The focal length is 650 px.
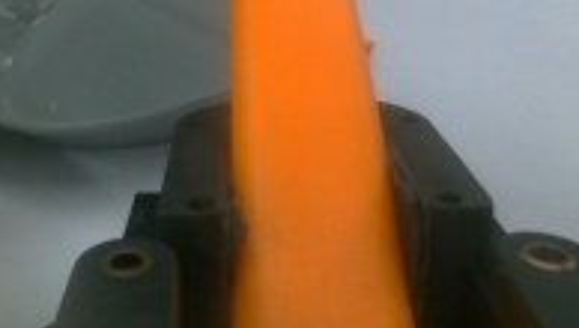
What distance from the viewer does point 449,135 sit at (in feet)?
0.788

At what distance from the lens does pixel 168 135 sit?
0.815 ft

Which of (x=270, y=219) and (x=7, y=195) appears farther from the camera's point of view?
(x=7, y=195)

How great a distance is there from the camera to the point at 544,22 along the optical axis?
279mm

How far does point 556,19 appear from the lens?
279mm

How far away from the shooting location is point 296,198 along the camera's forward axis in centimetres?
8.2

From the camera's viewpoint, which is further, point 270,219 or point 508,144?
point 508,144

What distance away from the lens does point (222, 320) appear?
78mm

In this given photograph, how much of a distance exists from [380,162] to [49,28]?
27.4cm

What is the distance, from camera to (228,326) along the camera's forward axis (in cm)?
7.9

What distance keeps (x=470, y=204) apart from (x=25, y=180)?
0.214 m

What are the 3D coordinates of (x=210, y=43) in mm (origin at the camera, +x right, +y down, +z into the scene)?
(-37, -55, 291)

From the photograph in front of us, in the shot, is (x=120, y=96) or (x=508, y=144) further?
(x=120, y=96)

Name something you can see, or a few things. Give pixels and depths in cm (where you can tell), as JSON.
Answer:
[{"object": "handle", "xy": [299, 61]}, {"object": "pan", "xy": [70, 52], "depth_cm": 30.1}]

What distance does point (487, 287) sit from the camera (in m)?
0.073

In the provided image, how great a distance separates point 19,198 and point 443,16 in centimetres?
19.5

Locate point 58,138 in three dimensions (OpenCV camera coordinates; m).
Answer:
(-0.087, -0.010, 0.237)

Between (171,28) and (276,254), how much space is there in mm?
245
